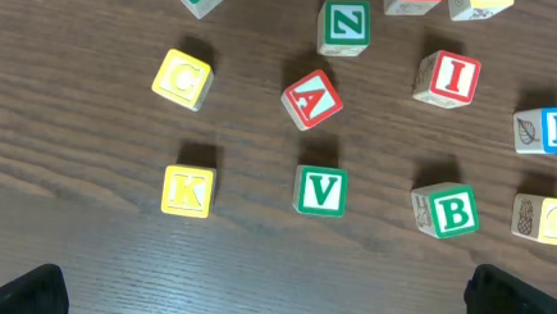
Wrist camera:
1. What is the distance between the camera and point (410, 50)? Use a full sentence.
Point (410, 50) appears at a camera distance of 30.3 centimeters.
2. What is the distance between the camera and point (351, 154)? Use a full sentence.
Point (351, 154) appears at a camera distance of 30.0 centimeters.
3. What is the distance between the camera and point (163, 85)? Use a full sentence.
Point (163, 85) appears at a camera distance of 26.0 centimeters.
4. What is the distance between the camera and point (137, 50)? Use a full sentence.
Point (137, 50) appears at a camera distance of 28.8 centimeters.
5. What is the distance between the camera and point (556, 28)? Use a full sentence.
Point (556, 28) appears at a camera distance of 31.1 centimeters.
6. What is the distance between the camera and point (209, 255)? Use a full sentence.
Point (209, 255) appears at a camera distance of 29.3 centimeters.
